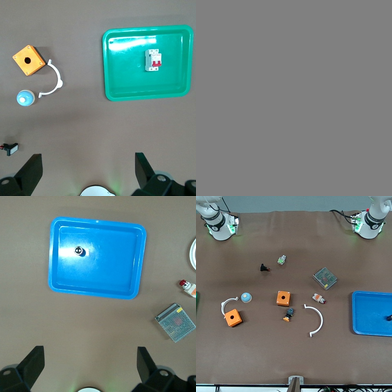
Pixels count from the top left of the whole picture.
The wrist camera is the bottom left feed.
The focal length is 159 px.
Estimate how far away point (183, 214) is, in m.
0.556
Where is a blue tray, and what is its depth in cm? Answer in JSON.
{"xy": [94, 288], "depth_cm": 61.0}
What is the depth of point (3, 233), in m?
0.582
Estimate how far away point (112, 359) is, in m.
0.667
